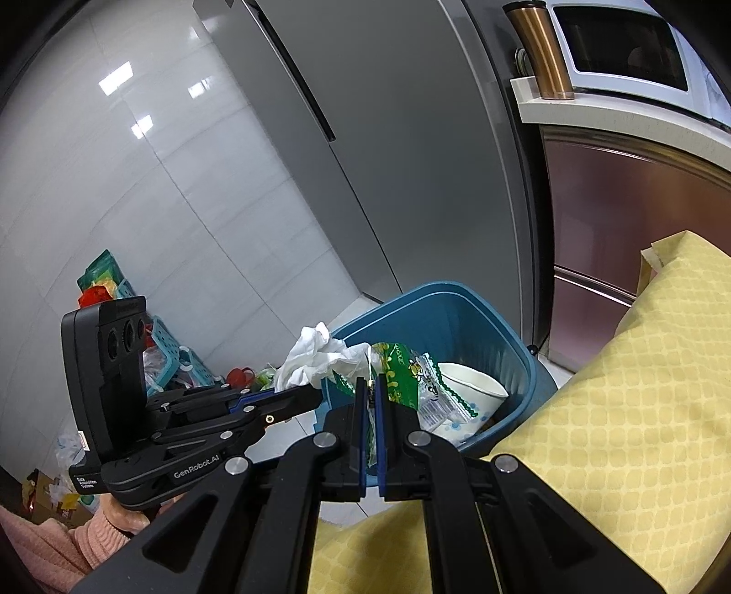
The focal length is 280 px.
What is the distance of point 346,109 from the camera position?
21.15 inches

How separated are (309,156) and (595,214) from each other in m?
0.851

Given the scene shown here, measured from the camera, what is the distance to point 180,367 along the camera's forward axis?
0.895 m

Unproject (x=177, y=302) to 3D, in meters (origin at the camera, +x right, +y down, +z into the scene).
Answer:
(-0.812, -0.055, 0.984)

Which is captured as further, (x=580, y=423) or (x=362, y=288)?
(x=362, y=288)

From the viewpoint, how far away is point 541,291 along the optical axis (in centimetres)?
63.6

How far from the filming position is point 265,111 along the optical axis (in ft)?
2.566

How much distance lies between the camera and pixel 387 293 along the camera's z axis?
1188mm

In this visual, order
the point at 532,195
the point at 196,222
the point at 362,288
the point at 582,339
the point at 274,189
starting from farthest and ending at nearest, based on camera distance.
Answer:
the point at 362,288, the point at 274,189, the point at 196,222, the point at 582,339, the point at 532,195

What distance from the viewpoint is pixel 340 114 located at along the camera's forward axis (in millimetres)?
569

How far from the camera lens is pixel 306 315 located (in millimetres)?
1385

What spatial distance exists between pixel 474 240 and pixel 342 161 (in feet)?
1.453

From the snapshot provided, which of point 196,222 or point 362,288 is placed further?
point 362,288

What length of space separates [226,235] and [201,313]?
35.9 cm

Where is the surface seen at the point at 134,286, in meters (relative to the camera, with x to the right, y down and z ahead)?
(-0.969, -0.118, 0.853)

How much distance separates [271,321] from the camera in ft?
4.217

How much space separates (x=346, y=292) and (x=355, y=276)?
0.452 ft

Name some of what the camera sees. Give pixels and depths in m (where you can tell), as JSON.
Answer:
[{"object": "blue trash bin", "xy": [484, 329], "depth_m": 0.271}, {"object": "paper towel", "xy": [315, 357]}, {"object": "white paper bowl", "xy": [471, 389], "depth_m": 0.266}]
